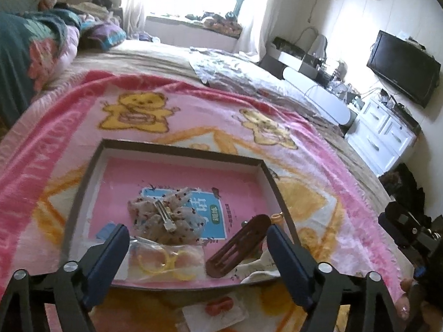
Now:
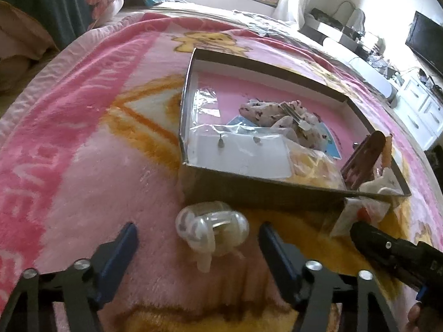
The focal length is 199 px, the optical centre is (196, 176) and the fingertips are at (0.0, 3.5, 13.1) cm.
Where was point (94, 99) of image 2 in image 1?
[28, 191]
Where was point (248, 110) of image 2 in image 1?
[131, 206]
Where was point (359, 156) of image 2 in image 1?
[242, 237]
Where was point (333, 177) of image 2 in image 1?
[190, 270]
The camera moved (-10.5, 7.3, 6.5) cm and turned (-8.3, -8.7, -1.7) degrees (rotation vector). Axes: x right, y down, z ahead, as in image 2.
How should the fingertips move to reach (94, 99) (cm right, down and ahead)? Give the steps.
In image 1: (28, 191)
Lens distortion: too large to triangulate
Estimated depth ≈ 20.5 cm
Right of the camera ≈ -12.3 cm
Down from the camera ≈ -9.3 cm
From the fingertips = (right, down, depth) - fingertips = (-12.3, -9.3, 20.5) - (0.0, 3.5, 13.1) = (-12.3, -12.8, 7.4) cm
Is that point where the fingertips would close? no
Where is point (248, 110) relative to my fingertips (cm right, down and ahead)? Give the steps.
In image 1: (131, 206)
Lens distortion: too large to triangulate
Estimated depth ≈ 20.6 cm
Right of the camera ≈ 5.7 cm
Down from the camera ≈ -7.3 cm
From the fingertips = (right, down, depth) - fingertips = (5.7, -7.3, 20.6) - (0.0, 3.5, 13.1) = (5.7, -10.8, 7.5) cm
Is that point where the fingertips would close? no
